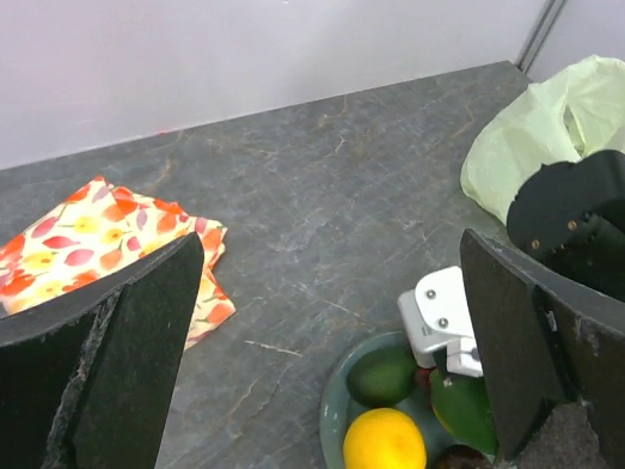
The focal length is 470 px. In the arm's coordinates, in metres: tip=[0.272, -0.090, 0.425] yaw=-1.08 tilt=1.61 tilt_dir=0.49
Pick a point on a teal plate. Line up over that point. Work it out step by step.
Teal plate: pixel (341, 409)
Where the gripper would land: below the picture
Error right in the picture: about 0.057 m
Error up in the picture: about 0.068 m
Picture right, in the arm's axes = (cos(yaw), sin(yaw)) = (cos(-1.08), sin(-1.08)) = (0.471, -0.882)
Picture up, in the arm's axes = (-sin(yaw), cos(yaw)) = (0.882, 0.471)
Move = error right * picture right + error up * picture up = 0.057 * (0.471, -0.882) + 0.068 * (0.882, 0.471) = (0.087, -0.018) m
Goal = tip + move = (0.272, -0.090) + (0.087, -0.018) = (0.359, -0.108) m
Length of the move = sqrt(0.087^2 + (-0.018)^2) = 0.089 m
Already lined up (within 0.02 m)? 0.089 >= 0.02, so no
